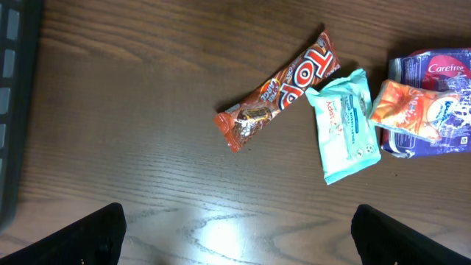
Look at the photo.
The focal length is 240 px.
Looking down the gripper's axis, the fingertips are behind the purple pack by 19.6 centimeters.
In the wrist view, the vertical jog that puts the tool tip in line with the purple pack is 2.0 centimeters up.
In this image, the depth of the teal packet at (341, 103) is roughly 27.9 centimeters.
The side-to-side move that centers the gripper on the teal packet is 12.1 centimeters to the right.
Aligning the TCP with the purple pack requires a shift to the right.
